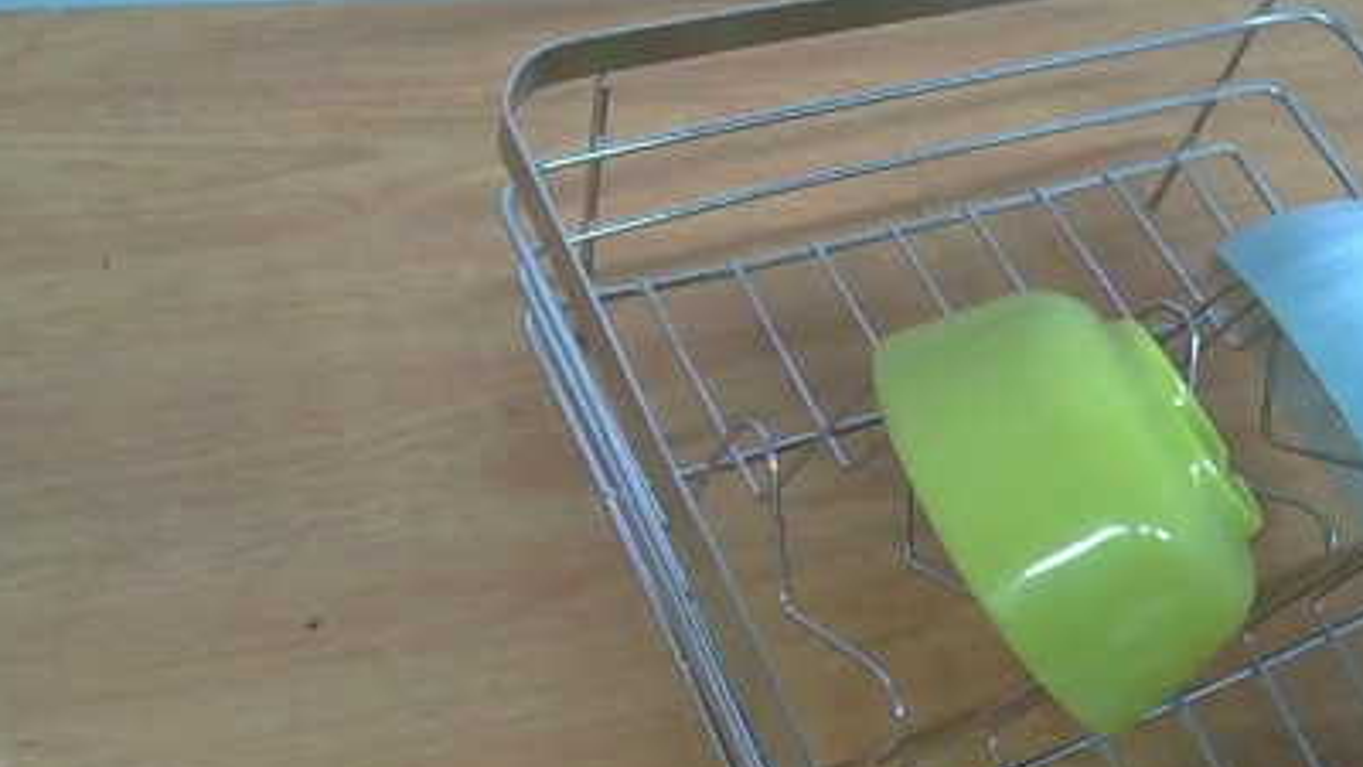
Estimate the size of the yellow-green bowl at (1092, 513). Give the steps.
Physical size ≈ 9.5 cm
Edges: (964, 315), (1198, 667)
Size in pixels = √((1198 - 964)² + (667 - 315)²) = 423 px
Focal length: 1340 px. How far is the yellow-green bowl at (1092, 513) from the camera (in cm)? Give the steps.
Distance from the camera = focal length · physical size / size in pixels = 1340 · 9.5 / 423 = 30.1 cm
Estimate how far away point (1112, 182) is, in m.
0.49
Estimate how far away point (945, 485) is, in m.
0.29
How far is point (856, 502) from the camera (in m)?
0.41
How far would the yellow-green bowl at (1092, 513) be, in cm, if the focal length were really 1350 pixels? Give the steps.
Distance from the camera = focal length · physical size / size in pixels = 1350 · 9.5 / 423 = 30.3 cm
